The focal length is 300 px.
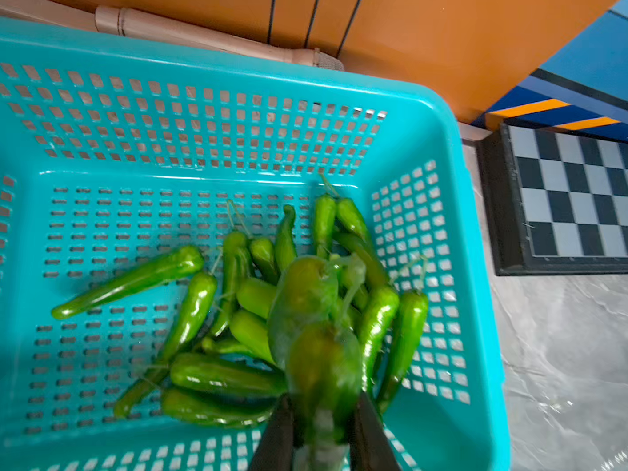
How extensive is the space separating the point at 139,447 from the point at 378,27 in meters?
0.377

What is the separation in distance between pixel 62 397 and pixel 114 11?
12.02 inches

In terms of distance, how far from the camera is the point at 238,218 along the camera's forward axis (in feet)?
0.881

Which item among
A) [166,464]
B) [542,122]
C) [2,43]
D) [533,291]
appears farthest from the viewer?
[542,122]

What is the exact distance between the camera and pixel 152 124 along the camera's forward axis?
21.5cm

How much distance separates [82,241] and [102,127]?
84 millimetres

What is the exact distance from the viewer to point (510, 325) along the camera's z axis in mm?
321

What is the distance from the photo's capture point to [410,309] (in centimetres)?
21.0

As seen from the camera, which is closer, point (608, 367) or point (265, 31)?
point (265, 31)

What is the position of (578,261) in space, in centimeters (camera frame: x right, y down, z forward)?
(29.2, 2.7, 31.7)

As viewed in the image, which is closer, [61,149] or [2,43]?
[2,43]

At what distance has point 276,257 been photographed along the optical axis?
238mm

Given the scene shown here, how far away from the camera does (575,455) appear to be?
30.6 cm

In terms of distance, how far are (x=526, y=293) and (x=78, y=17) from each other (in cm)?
52.7

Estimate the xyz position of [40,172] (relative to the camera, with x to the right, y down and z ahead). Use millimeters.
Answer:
(-209, -45, 237)

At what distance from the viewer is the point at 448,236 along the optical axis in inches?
8.39

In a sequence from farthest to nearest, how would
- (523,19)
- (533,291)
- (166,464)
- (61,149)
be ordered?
(533,291)
(523,19)
(61,149)
(166,464)

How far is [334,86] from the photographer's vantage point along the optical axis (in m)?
0.201

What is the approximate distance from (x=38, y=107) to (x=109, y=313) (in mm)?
138

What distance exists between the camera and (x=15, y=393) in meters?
0.210

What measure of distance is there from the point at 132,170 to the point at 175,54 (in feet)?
0.372

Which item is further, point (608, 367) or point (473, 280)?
point (608, 367)

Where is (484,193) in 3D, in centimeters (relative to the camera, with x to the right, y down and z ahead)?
(20.6, -4.7, 35.2)
